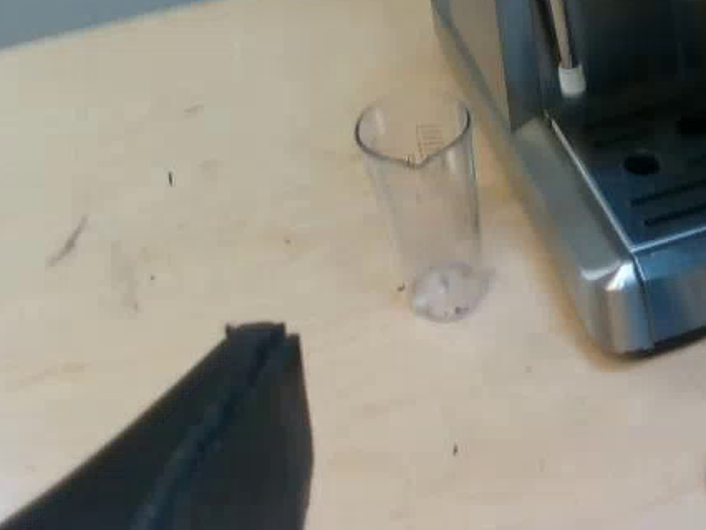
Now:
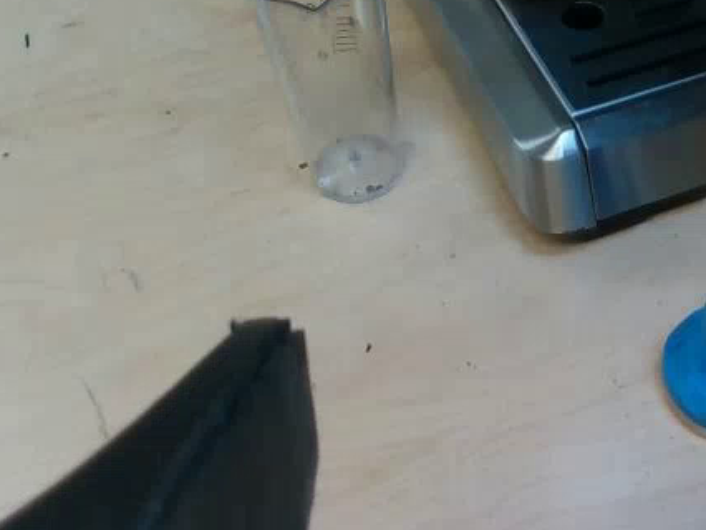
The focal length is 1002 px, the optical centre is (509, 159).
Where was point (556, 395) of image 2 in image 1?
[617, 496]
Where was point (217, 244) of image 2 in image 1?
[328, 356]
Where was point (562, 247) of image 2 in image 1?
[624, 364]
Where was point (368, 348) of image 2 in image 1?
[455, 451]
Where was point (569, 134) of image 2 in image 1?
[628, 267]
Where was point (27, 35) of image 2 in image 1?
[170, 173]
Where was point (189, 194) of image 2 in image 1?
[305, 313]
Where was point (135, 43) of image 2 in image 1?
[260, 181]
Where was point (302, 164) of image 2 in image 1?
[400, 287]
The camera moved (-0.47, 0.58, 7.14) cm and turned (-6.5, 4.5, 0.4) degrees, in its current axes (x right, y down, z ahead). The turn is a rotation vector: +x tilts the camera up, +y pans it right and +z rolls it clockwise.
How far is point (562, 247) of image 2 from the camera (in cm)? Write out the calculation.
Match in image 1: (624, 364)
Lens distortion: small
Corrected for the turn = (624, 364) rotated by (6.5, -4.5, -0.4) degrees = (545, 246)
Disparity in x = 545 - 562 = -17 px
Pixels from centre = 545 - 509 = 36 px
Depth = (focal length × move right - pixels from centre × move ahead) / disparity = (1002 × (-0.47) - 36 × 7.14) / (-17) = (-470.94 - 257.04) / (-17) = -727.98 / (-17) = 42.8 cm
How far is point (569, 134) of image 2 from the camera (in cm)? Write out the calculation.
Match in image 1: (628, 267)
Lens distortion: small
Corrected for the turn = (628, 267) rotated by (6.5, -4.5, -0.4) degrees = (549, 152)
Disparity in x = 549 - 569 = -20 px
Pixels from centre = 549 - 509 = 40 px
Depth = (focal length × move right - pixels from centre × move ahead) / disparity = (1002 × (-0.47) - 40 × 7.14) / (-20) = (-470.94 - 285.6) / (-20) = -756.54 / (-20) = 37.8 cm
